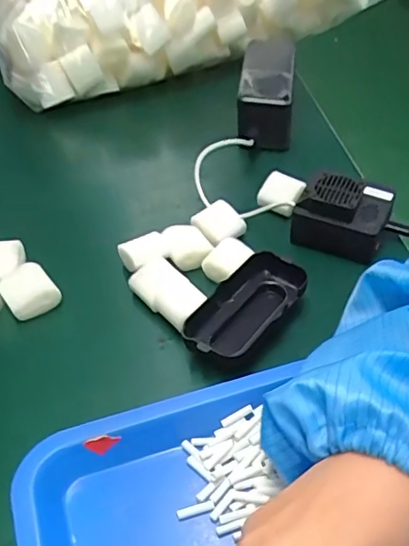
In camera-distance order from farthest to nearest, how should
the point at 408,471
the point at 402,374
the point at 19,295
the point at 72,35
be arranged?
the point at 72,35 → the point at 19,295 → the point at 402,374 → the point at 408,471

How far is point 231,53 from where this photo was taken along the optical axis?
2.311 feet

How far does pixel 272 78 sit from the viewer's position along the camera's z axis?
0.584m

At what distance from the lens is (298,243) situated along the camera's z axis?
473mm

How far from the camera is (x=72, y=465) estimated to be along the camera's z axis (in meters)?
0.304

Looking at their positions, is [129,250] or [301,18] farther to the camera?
[301,18]

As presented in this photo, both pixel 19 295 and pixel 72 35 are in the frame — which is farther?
pixel 72 35

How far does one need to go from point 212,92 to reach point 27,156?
0.232m

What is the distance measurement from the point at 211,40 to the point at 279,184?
0.828 ft

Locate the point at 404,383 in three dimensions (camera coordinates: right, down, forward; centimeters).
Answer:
(9.7, 5.3, 22.8)

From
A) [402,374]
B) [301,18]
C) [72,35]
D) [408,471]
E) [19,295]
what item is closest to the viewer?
[408,471]

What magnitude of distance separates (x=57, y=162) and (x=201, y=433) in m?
0.380

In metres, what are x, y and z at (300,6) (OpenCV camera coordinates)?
(0.123, -0.292, 0.692)

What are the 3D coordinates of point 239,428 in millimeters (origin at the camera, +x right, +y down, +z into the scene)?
(23, 101, 313)

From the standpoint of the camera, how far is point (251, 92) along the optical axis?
0.563 meters

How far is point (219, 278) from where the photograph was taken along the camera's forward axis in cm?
43.3

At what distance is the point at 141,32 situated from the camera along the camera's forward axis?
0.654m

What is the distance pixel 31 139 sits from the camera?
24.61 inches

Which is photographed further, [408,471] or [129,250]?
[129,250]

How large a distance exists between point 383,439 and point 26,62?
1.818 feet

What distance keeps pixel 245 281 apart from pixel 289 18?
15.87 inches

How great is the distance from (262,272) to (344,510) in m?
0.256

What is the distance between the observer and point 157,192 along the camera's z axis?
2.005 feet
